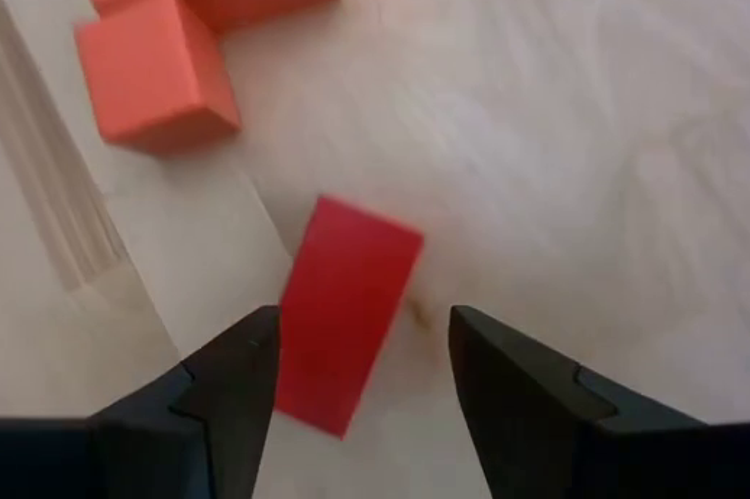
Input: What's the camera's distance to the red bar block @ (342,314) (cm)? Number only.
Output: 12.3
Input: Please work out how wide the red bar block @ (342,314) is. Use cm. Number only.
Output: 2.9
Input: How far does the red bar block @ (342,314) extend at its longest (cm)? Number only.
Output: 5.9
